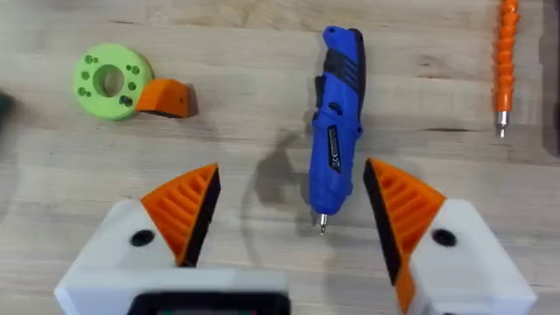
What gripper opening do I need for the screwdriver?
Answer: 0.055 metres.
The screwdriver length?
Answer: 0.200 metres.
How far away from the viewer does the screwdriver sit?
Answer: 0.338 metres.
